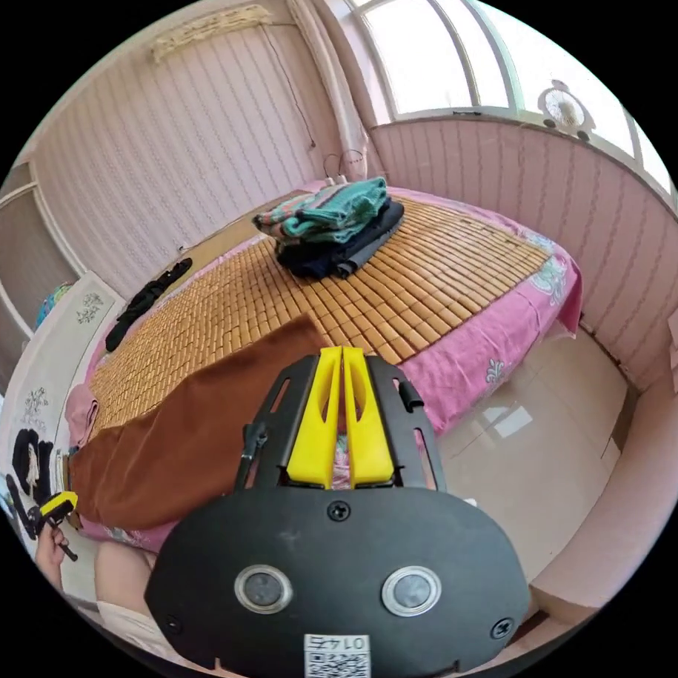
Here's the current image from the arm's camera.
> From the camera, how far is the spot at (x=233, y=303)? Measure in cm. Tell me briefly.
Depth: 56.8 centimetres.
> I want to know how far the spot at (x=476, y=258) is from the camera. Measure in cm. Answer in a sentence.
I'd estimate 40.7 centimetres.
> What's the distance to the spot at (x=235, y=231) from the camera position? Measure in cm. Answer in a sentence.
The camera is 121.9 centimetres from the spot at (x=235, y=231).
